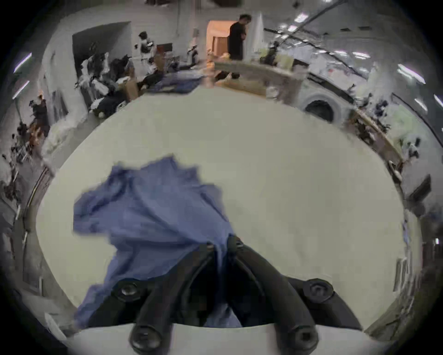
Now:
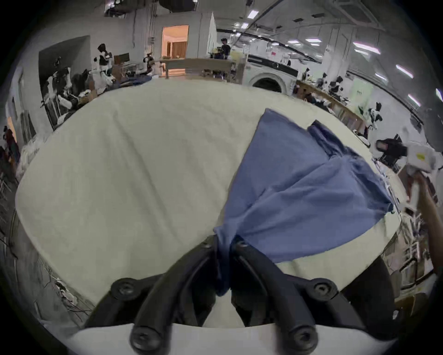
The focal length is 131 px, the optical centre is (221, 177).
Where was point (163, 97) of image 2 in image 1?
[218, 137]
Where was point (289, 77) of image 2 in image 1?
[345, 103]
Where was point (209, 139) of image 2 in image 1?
[280, 255]
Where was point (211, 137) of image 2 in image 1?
[282, 251]
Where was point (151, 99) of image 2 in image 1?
[202, 138]
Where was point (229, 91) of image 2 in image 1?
[293, 131]
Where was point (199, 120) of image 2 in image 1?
[270, 212]
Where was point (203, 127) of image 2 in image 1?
[275, 230]
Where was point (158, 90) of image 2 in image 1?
[208, 113]
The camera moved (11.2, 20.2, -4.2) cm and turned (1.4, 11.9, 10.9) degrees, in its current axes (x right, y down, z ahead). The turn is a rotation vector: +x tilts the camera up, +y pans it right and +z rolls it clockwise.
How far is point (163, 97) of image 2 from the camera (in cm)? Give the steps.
Same point in image 1: (218, 137)
Lens distortion: too large to triangulate
Depth ≈ 40.0 cm
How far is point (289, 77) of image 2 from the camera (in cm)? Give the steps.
Same point in image 1: (345, 103)
Lens distortion: too large to triangulate
Depth ≈ 99.8 cm
